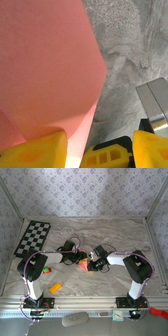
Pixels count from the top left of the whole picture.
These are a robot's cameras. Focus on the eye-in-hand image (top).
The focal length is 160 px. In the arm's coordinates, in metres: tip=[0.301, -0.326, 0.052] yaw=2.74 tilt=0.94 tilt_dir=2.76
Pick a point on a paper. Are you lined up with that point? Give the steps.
Paper: at (32, 61)
Where the gripper would land if lowered vertically: (75, 126)
Error right in the image ≈ -0.022 m
Error up in the image ≈ 0.052 m
Image right, in the arm's axes = (cos(yaw), sin(yaw)) = (cos(2.74), sin(2.74)) = (-0.920, 0.391)
Image up, in the arm's axes = (-sin(yaw), cos(yaw)) = (-0.391, -0.920)
Move = error right * image right + error up * image up = -0.022 * (-0.920, 0.391) + 0.052 * (-0.391, -0.920) = (0.000, -0.056) m
New position = tip + move = (0.301, -0.326) + (0.000, -0.056) = (0.301, -0.382) m
Distance to move = sqrt(0.000^2 + (-0.056)^2) = 0.056 m
Lined up (within 0.02 m)? 0.056 >= 0.02, so no
